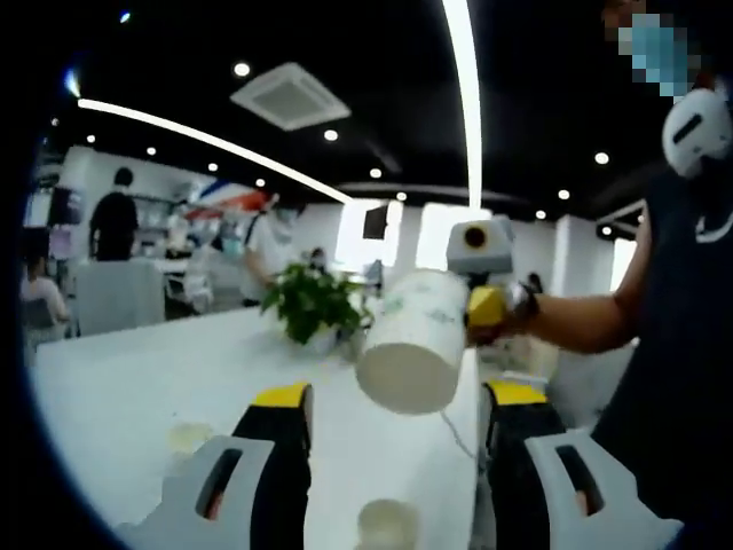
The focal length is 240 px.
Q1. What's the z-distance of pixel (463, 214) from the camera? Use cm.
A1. Around 539.7 centimeters.

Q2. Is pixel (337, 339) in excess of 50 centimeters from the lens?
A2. Yes.

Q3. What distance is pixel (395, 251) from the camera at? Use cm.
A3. Approximately 592.7 centimeters.

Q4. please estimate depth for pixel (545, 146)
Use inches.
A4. Pixel (545, 146) sits about 89.2 inches away.

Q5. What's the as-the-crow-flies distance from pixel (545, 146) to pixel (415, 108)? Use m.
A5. Approximately 1.689 meters.

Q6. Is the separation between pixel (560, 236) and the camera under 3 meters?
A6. No.

